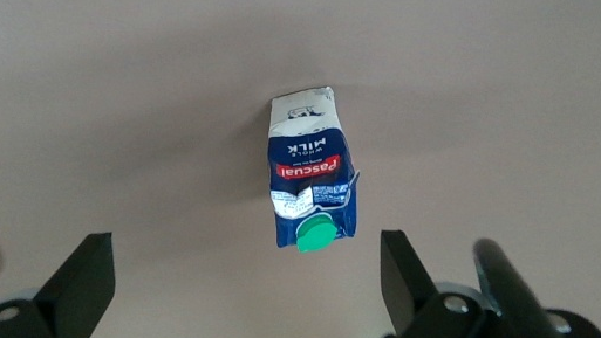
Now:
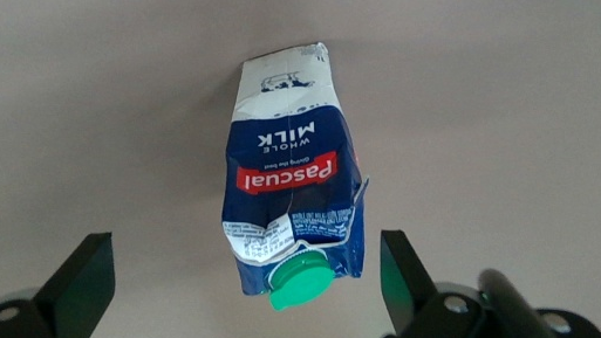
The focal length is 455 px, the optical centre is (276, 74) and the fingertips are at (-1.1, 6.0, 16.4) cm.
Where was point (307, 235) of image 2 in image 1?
[321, 202]
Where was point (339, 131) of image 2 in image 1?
[341, 143]
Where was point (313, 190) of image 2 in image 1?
[325, 176]
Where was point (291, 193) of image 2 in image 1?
[311, 178]
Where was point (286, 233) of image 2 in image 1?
[309, 199]
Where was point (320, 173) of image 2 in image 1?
[329, 167]
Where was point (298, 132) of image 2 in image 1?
[314, 144]
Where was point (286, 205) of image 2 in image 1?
[308, 184]
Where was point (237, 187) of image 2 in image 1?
[277, 174]
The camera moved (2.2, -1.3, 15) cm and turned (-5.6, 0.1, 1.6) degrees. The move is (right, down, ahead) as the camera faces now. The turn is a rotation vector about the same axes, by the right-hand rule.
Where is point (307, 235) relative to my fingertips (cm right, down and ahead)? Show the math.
Match in image 1: (321, 202)
Lens distortion: small
Without the rotation = (321, 202) rotated by (5.6, -0.1, -1.6) degrees = (322, 154)
Parallax in y = 154 - 235 = -81 px
Pixels from centre = 154 - 74 = 80 px
Depth = (focal length * move down - pixels from centre * move ahead) / parallax = (455 * (-1.3) - 80 * 15) / (-81) = (-591.5 - 1200) / (-81) = -1791.5 / (-81) = 22.1 cm
Right of the camera = (x - centre x) * depth / focal length = (307 - 276) * 22.1 / 455 = 1.5 cm
Down from the camera = (y - centre y) * depth / focal length = (235 - 74) * 22.1 / 455 = 7.8 cm
From the fingertips = (right, down, depth) - fingertips = (1.5, 7.8, 22.1) - (-1.1, 6.0, 16.4) = (2.6, 1.8, 5.7) cm
Is that point where the fingertips would close? no
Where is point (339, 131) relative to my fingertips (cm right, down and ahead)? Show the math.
Match in image 1: (341, 143)
Lens distortion: small
Without the rotation = (341, 143) rotated by (5.6, -0.1, -1.6) degrees = (341, 96)
Parallax in y = 96 - 131 = -35 px
Pixels from centre = 96 - 74 = 22 px
Depth = (focal length * move down - pixels from centre * move ahead) / parallax = (455 * (-1.3) - 22 * 15) / (-35) = (-591.5 - 330) / (-35) = -921.5 / (-35) = 26.3 cm
Right of the camera = (x - centre x) * depth / focal length = (339 - 276) * 26.3 / 455 = 3.6 cm
Down from the camera = (y - centre y) * depth / focal length = (131 - 74) * 26.3 / 455 = 3.3 cm
From the fingertips = (right, down, depth) - fingertips = (3.6, 3.3, 26.3) - (-1.1, 6.0, 16.4) = (4.7, -2.7, 9.9) cm
Is that point where the fingertips would close? no
